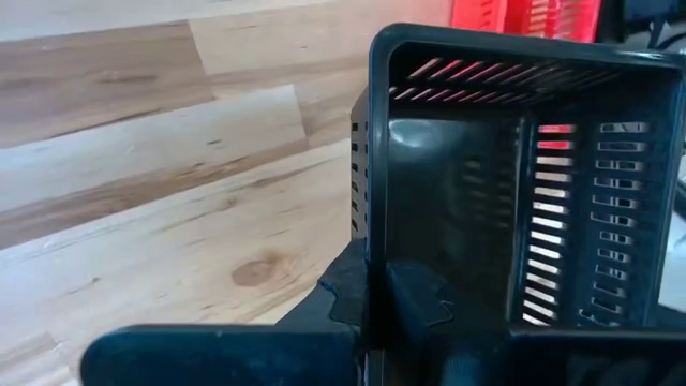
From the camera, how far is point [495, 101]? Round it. 0.15 metres.
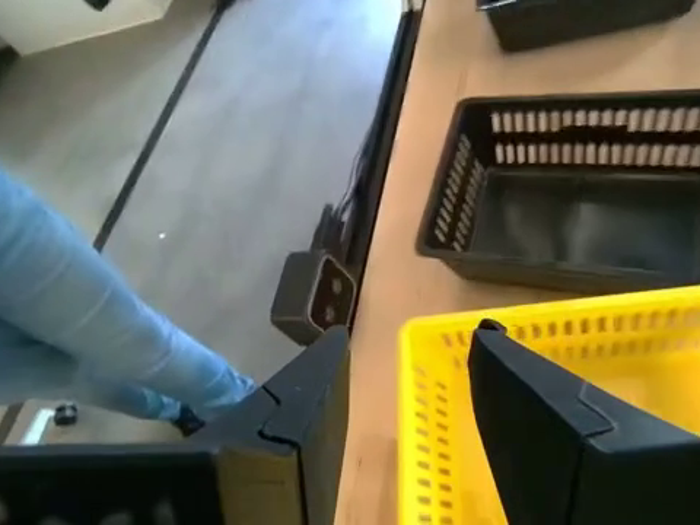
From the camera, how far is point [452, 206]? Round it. 0.29 metres.
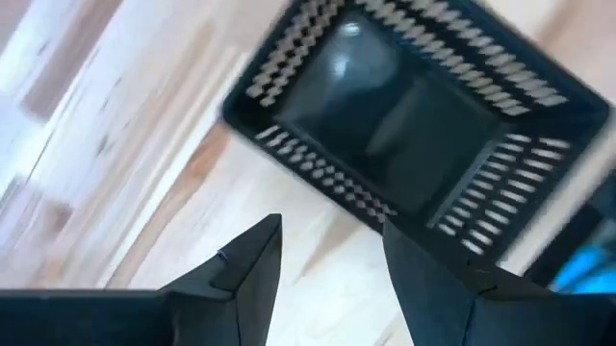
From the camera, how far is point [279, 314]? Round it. 0.23 metres.
